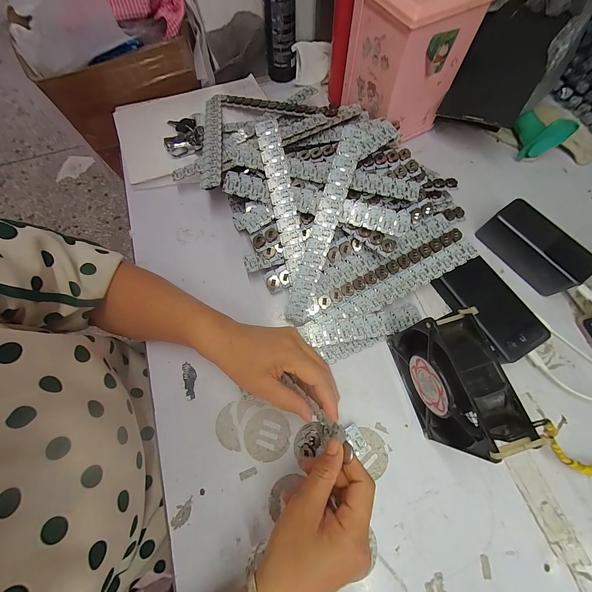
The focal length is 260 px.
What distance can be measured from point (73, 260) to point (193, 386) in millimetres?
192

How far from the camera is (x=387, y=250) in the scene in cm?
33.0

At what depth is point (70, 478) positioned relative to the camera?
0.644 feet

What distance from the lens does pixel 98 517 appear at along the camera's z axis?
0.661 ft

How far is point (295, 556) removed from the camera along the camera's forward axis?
0.194 metres

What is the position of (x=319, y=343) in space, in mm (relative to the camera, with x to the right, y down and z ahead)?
(31, 61, 329)

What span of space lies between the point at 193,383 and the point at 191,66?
60.7cm

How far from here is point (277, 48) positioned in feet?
1.576

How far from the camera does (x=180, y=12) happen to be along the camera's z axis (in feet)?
1.649

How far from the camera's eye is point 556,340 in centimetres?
33.8

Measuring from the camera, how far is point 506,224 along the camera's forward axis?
0.353 m

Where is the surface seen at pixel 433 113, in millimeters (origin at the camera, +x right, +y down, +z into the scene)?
(232, -308, 432)

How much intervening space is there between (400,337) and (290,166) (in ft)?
0.878

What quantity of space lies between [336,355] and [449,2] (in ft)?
1.419

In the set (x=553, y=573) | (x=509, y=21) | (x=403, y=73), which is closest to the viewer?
(x=553, y=573)

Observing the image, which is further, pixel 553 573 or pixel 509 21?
pixel 509 21

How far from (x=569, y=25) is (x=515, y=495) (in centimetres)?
58.4

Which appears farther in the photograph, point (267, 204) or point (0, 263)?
point (267, 204)

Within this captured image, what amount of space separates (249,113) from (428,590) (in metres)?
0.695

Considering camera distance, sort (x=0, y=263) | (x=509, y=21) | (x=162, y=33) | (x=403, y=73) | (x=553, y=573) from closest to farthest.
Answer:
(x=0, y=263) < (x=553, y=573) < (x=403, y=73) < (x=509, y=21) < (x=162, y=33)

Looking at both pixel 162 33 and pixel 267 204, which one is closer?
pixel 267 204

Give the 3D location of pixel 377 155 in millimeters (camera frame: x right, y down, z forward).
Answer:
(118, -203, 370)

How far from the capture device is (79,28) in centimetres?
46.8
